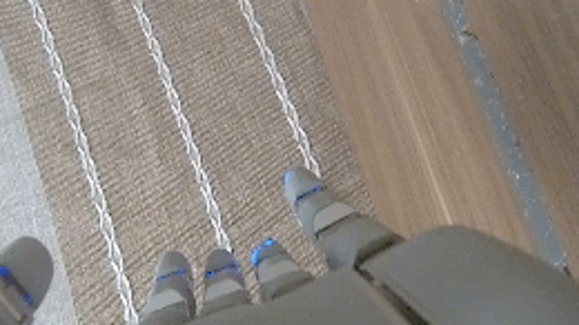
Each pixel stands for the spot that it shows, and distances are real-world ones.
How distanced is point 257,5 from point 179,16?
0.282ft

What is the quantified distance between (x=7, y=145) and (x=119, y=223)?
0.148 metres

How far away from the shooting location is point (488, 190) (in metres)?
0.249

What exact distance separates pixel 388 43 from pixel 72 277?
35.5cm

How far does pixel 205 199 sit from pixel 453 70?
304 millimetres

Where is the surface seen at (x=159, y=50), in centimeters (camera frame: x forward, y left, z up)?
(53.5, 14.5, 11.3)

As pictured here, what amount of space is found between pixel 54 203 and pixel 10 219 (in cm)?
4.8

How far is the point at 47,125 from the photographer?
0.503 m

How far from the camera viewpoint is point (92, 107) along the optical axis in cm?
51.3

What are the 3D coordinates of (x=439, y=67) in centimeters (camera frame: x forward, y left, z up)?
(26.3, -7.0, 4.2)

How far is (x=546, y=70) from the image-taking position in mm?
189

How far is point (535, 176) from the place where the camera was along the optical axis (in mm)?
212

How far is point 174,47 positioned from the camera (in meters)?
0.536

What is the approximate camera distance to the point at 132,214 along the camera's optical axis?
489mm

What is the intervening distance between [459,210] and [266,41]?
0.321 m

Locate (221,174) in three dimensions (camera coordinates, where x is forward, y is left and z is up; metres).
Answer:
(0.506, 0.073, -0.012)

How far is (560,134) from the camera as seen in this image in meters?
0.192

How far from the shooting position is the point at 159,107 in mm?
519
